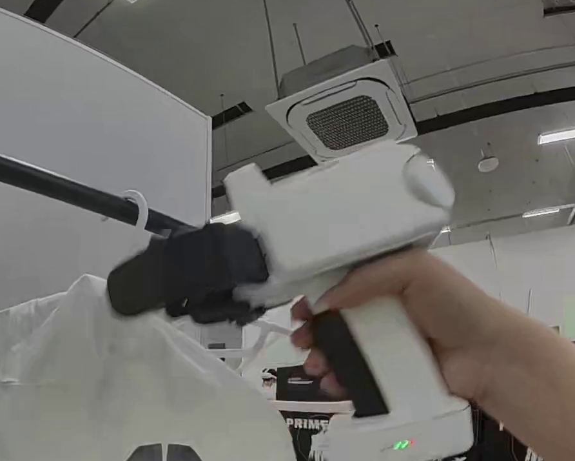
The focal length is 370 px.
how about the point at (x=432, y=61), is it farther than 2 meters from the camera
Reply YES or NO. YES
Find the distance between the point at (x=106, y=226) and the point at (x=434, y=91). 4.52 meters
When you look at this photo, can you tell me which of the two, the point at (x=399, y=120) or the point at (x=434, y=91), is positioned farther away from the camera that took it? The point at (x=434, y=91), I'd say.
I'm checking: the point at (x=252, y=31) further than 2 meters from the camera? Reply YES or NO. YES
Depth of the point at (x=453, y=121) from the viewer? 3.90 meters, roughly.
